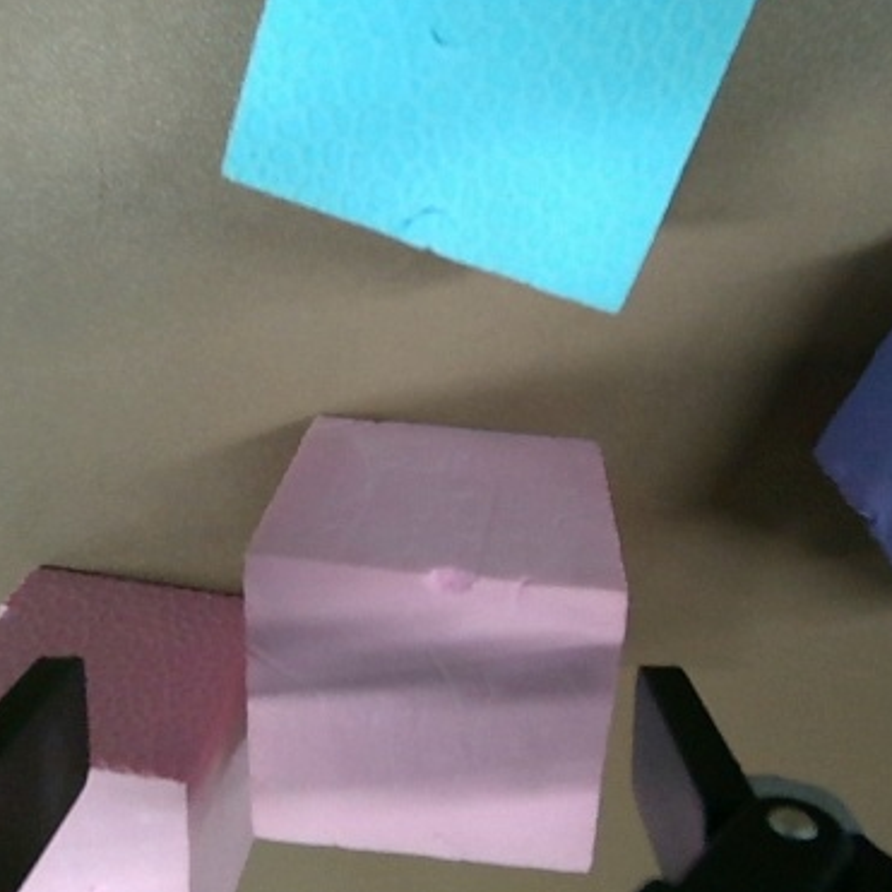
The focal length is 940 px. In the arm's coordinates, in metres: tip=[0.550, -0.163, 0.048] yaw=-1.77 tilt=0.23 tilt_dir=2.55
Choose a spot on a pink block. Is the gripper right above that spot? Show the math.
Pink block: pixel (438, 652)
Going straight down, the gripper lands at: (362, 713)
Gap right in the image ~ 0.014 m
Gap up in the image ~ 0.018 m
Image right, in the arm's axes = (cos(yaw), sin(yaw)) = (cos(-1.77), sin(-1.77)) = (-0.198, -0.980)
Image up, in the arm's axes = (-sin(yaw), cos(yaw)) = (0.980, -0.198)
Move = gap right * image right + gap up * image up = 0.014 * (-0.198, -0.980) + 0.018 * (0.980, -0.198) = (0.015, -0.017) m
Goal = tip + move = (0.550, -0.163) + (0.015, -0.017) = (0.565, -0.180) m
Length of the move = sqrt(0.015**2 + (-0.017)**2) = 0.023 m
Lined up (within 0.02 m)? 0.023 >= 0.02, so no
